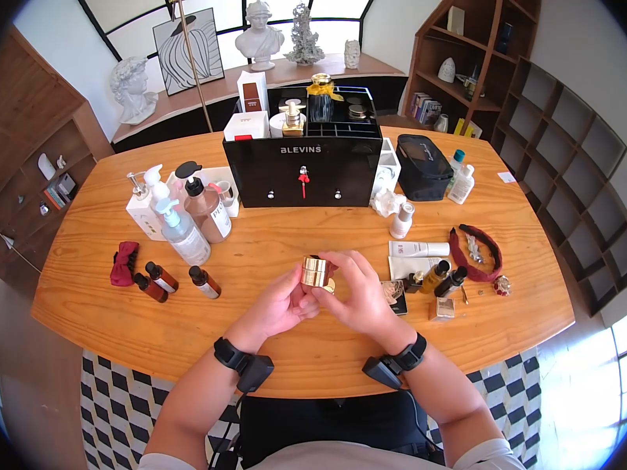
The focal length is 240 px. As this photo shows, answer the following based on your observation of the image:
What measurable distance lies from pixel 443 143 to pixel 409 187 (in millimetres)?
345

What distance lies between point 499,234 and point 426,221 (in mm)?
235

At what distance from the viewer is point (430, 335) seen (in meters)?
0.392

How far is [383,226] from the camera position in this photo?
534mm

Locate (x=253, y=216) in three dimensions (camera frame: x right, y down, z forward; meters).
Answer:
(-0.142, -0.045, 0.558)

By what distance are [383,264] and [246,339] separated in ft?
0.982

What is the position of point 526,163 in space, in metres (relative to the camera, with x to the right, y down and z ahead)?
(2.107, -0.706, 1.598)

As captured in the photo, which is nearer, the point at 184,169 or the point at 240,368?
the point at 240,368

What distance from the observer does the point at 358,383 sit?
0.349 metres

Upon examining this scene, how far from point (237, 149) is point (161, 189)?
0.325 m

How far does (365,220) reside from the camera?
545 mm

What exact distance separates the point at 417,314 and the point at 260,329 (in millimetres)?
293

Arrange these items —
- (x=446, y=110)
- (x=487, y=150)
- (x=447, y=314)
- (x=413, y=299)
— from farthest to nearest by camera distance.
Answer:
(x=446, y=110), (x=487, y=150), (x=413, y=299), (x=447, y=314)

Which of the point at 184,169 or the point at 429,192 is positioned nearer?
the point at 184,169

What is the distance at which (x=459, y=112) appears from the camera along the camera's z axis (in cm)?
176.7

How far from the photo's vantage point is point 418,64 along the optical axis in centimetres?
171.2

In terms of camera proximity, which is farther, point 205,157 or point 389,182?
point 205,157

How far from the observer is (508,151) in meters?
1.784

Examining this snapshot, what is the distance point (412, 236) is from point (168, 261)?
568 mm

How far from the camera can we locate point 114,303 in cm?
40.7

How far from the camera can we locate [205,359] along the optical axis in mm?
315

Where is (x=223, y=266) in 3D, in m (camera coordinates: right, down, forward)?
(-0.190, 0.066, 0.481)

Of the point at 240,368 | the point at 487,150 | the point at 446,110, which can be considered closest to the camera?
the point at 240,368
